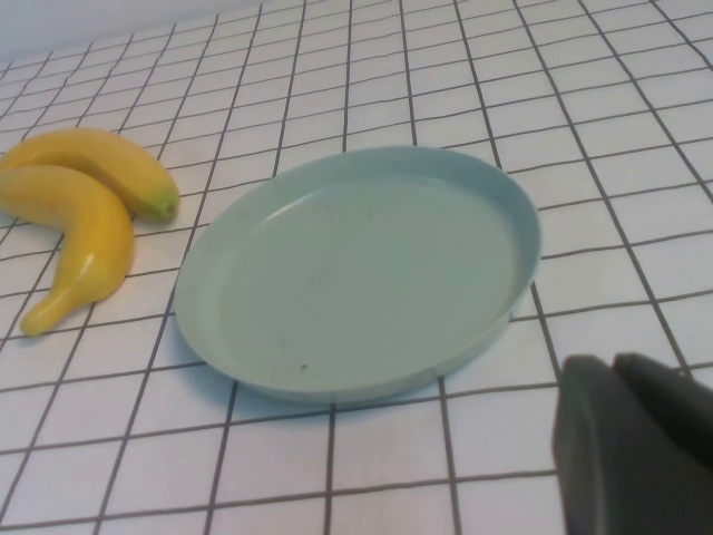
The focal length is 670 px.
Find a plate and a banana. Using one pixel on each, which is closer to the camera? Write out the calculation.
Plate: pixel (364, 272), depth ≈ 34.3 cm
Banana: pixel (50, 195), depth ≈ 41.3 cm
Compare the depths: 34.3 < 41.3
Closer: plate
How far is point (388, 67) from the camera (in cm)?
52.8
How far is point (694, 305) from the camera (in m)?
0.286
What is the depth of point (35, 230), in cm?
45.0
